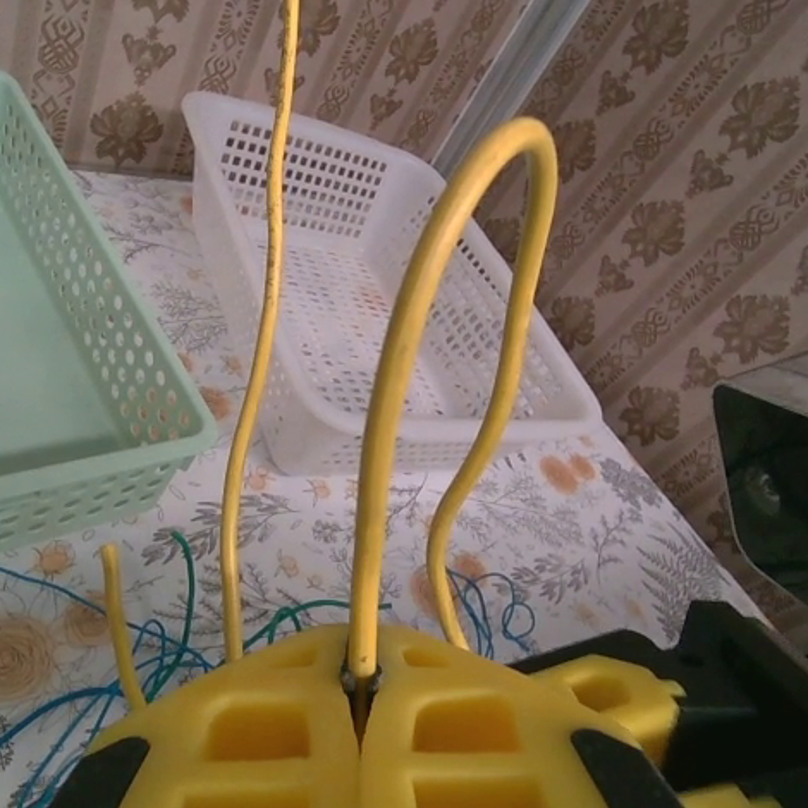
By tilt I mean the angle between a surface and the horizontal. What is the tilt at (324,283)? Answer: 1 deg
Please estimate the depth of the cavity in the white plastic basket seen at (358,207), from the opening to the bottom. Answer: 10 centimetres
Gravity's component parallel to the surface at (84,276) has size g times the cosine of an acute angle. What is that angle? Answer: 4 deg
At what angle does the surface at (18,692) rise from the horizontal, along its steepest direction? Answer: 0 deg
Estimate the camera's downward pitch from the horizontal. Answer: 36 deg
